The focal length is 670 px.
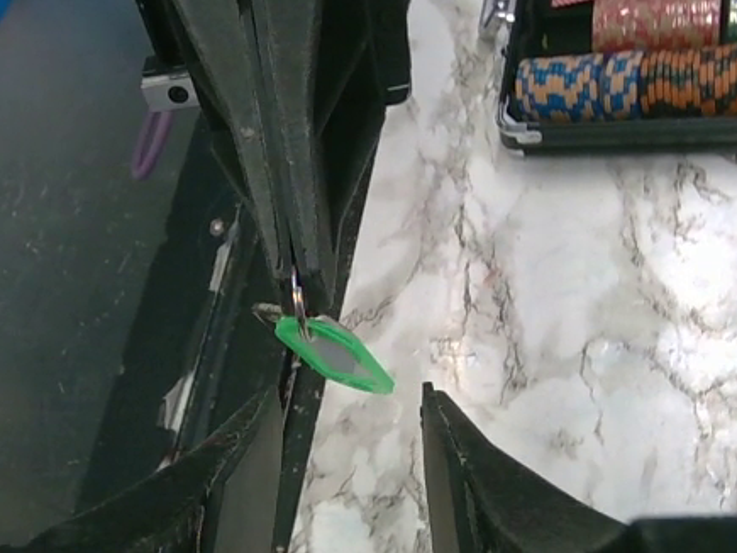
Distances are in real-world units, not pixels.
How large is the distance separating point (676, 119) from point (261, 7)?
0.29m

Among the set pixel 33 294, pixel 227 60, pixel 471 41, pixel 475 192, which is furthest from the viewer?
pixel 33 294

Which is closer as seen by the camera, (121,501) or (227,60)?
(121,501)

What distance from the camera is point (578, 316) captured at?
36.3 cm

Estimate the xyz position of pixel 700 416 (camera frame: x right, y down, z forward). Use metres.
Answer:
(0.163, 0.069, 0.320)

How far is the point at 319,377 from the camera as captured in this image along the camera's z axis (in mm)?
402

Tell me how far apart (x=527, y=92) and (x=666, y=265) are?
12.6 centimetres

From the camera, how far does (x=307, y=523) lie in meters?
0.36

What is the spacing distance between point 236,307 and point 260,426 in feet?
1.07

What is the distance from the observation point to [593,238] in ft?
1.25

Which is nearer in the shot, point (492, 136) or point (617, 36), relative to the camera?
point (617, 36)

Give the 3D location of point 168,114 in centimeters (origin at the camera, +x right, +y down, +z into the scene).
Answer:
(-16.3, -13.1, 55.2)

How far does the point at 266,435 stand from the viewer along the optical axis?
0.418 feet

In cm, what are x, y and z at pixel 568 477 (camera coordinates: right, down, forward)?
(10.1, 10.1, 32.7)

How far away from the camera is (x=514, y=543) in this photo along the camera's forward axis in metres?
0.07

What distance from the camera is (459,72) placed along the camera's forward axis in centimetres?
47.1

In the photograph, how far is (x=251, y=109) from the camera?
0.14 metres

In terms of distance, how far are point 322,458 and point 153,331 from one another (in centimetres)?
16.0

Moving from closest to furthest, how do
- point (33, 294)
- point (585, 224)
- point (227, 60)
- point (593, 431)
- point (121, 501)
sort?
point (121, 501) → point (227, 60) → point (593, 431) → point (585, 224) → point (33, 294)

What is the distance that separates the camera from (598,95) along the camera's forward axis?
37.5 cm

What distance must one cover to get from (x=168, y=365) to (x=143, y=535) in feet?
1.25

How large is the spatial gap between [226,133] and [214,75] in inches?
1.77

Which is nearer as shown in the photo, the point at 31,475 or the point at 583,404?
the point at 583,404
